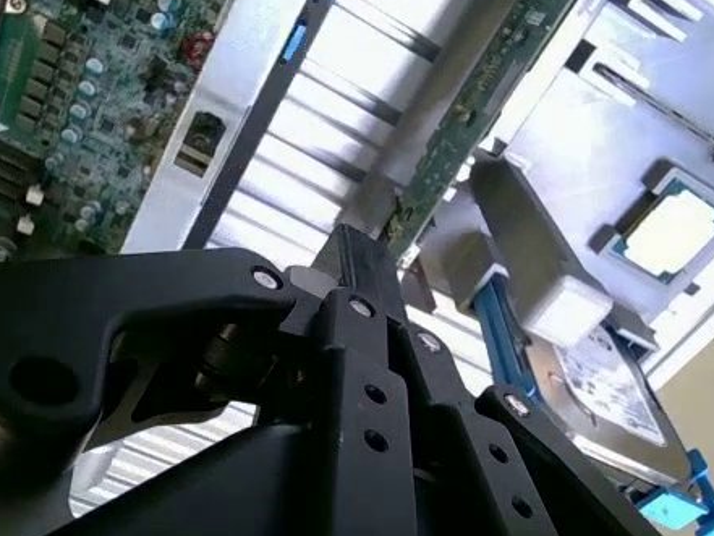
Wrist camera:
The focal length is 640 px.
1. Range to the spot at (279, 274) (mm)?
About 116 millimetres.
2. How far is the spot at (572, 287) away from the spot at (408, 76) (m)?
About 0.158 metres.
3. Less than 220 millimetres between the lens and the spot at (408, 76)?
No.
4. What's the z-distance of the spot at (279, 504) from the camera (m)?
About 0.074 metres.
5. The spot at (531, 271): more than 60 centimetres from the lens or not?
No.
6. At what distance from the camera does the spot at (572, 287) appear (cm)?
About 25.0 centimetres.
